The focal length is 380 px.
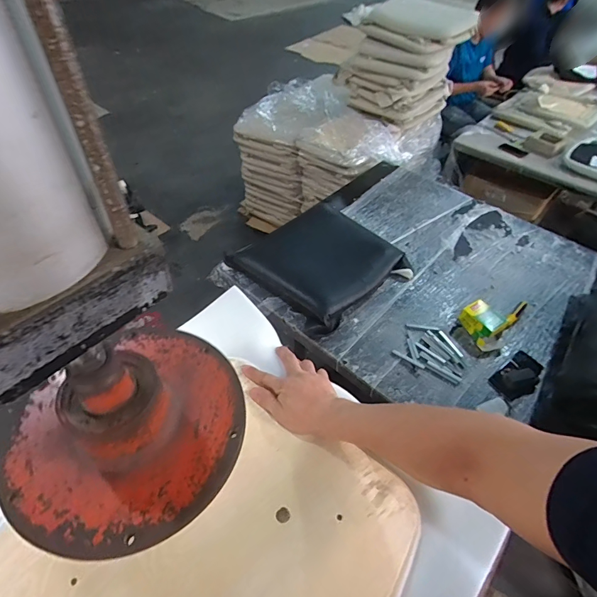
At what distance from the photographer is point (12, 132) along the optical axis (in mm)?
106

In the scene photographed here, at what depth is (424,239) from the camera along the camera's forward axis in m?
1.475

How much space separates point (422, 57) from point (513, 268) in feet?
3.503

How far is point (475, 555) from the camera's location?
1.611 feet

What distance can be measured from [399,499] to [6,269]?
561 mm

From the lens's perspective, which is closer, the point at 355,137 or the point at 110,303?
the point at 110,303

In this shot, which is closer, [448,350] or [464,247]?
[448,350]

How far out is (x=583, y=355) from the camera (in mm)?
982

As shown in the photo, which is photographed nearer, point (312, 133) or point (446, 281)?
point (446, 281)

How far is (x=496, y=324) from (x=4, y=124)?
122.6 centimetres

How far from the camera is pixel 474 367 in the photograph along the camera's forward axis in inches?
43.70

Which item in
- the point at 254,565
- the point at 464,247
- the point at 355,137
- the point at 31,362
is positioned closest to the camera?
the point at 31,362

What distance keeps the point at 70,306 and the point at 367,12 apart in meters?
2.262

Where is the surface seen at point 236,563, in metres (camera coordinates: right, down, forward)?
(-0.075, 0.322, 0.468)

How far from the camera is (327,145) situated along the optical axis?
1.885 meters

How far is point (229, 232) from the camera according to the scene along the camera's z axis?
2.580m

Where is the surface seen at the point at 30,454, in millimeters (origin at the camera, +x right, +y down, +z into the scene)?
(-158, 92, 227)

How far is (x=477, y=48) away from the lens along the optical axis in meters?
2.263

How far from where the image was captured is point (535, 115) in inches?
91.14

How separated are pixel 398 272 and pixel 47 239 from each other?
128.9cm

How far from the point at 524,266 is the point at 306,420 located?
1.159m

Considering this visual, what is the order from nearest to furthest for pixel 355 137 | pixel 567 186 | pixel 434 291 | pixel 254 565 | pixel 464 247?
pixel 254 565 → pixel 434 291 → pixel 464 247 → pixel 355 137 → pixel 567 186

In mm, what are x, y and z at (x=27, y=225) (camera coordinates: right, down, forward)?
(-84, -22, 119)
